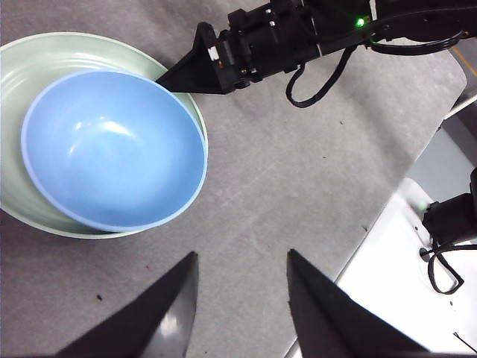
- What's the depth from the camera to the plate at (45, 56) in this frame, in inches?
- ~11.6 inches
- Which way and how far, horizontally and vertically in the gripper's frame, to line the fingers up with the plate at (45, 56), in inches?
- left 6.8 inches, up 2.7 inches
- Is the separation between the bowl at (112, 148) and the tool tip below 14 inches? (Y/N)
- Y
